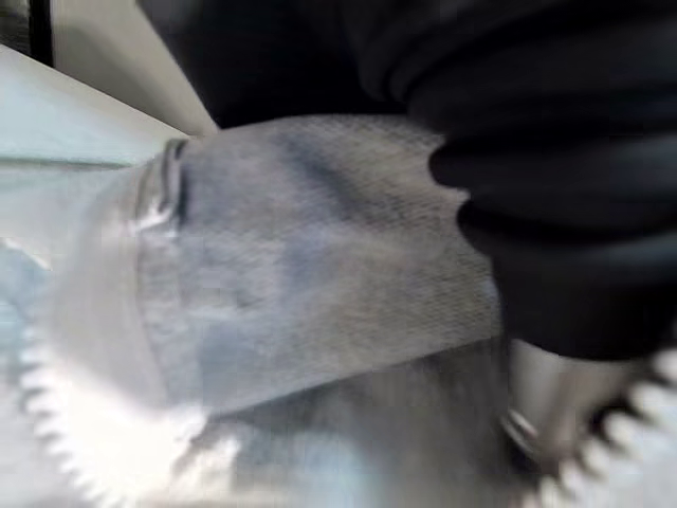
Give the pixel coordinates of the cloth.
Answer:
[317,264]

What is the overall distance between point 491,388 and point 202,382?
8.7 cm

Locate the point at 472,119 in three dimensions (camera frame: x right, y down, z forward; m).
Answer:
(0.024, -0.029, 0.063)

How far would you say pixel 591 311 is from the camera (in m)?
0.067

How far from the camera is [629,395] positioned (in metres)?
0.066

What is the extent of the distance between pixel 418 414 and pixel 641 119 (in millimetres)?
80

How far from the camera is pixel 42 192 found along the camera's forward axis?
146mm

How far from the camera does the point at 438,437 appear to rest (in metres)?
0.093

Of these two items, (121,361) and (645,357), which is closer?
(645,357)

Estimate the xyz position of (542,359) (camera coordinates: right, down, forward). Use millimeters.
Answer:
(47, 21, 80)

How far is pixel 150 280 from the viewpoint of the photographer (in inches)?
4.03

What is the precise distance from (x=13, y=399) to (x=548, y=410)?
22.0 centimetres

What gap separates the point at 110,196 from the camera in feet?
0.382

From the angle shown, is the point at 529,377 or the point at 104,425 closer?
the point at 529,377

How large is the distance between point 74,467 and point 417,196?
0.154 metres

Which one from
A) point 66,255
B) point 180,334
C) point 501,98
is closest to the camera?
point 501,98

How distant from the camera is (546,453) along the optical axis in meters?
0.081

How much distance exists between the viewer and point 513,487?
87mm
